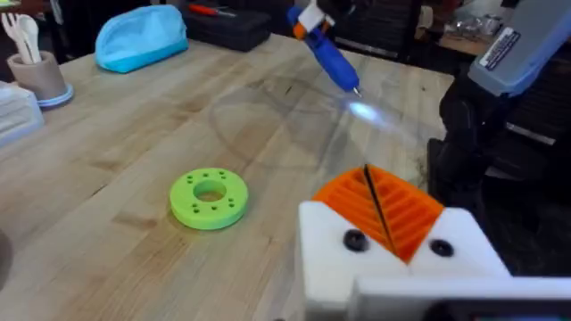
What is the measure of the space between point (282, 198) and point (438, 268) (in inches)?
12.32

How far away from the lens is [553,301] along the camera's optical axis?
79 millimetres

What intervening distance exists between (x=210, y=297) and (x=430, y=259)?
24.0cm

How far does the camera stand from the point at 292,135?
1.732 ft

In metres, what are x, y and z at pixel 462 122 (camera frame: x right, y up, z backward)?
(0.226, 0.052, -0.409)

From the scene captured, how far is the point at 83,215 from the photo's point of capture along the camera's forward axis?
35.0 cm

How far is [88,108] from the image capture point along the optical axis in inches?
20.45

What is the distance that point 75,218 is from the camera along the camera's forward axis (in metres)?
0.346

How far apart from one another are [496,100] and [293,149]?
0.876ft

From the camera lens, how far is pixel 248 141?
0.499 metres

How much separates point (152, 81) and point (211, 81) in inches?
4.34

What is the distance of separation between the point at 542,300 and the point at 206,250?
29.8 centimetres

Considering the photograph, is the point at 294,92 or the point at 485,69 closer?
the point at 485,69

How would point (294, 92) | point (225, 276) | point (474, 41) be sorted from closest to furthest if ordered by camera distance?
point (225, 276) < point (294, 92) < point (474, 41)

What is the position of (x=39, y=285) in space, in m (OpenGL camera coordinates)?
(-0.213, -0.107, -0.284)

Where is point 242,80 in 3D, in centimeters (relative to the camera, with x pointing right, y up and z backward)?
(-8.4, 17.1, -67.0)

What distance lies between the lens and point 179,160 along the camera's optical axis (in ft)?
1.455

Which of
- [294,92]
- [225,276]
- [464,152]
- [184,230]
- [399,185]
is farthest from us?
[294,92]

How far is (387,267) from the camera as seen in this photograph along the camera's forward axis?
10.0 cm

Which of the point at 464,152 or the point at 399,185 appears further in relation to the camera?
the point at 464,152

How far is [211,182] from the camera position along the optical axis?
15.44 inches

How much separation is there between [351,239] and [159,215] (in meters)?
0.302

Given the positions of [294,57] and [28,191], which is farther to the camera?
[294,57]
